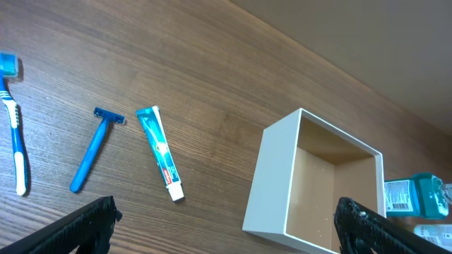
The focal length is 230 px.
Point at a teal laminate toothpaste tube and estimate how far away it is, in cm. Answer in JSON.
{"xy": [148, 115], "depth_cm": 34.4}
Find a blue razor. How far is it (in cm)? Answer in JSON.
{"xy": [110, 117], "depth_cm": 31.6}
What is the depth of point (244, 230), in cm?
34.6
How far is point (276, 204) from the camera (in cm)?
29.7
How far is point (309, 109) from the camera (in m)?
0.51
